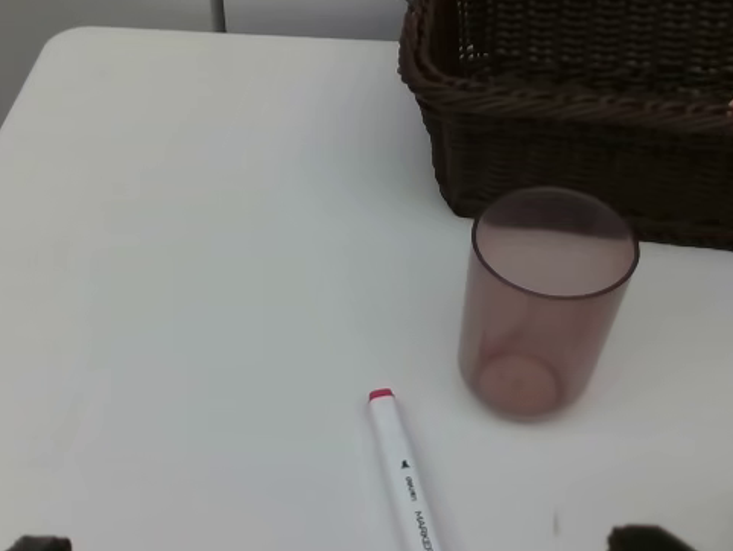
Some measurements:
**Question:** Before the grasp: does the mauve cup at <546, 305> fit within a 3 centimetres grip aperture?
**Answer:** no

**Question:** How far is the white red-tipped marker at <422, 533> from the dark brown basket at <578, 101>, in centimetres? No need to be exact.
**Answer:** The distance is about 20 centimetres.

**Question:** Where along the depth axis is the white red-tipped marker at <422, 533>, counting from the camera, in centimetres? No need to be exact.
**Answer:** Estimated at 36 centimetres.

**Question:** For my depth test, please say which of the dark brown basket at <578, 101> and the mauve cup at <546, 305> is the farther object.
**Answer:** Farther: the dark brown basket

